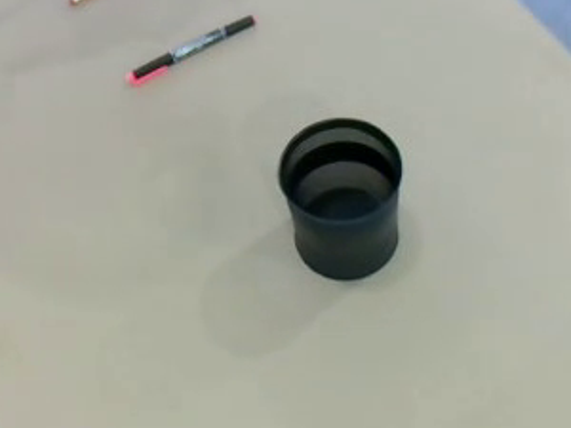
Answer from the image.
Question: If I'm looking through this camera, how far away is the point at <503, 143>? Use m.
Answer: I'd estimate 0.567 meters.

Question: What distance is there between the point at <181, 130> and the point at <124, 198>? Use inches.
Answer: Looks like 3.2 inches.

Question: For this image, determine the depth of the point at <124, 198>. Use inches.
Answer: The point at <124, 198> sits about 23.1 inches away.

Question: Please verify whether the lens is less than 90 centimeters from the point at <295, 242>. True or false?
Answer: True.

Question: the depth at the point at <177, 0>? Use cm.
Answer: It's 69.5 centimeters away.

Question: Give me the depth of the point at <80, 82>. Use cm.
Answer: Roughly 65.9 centimeters.

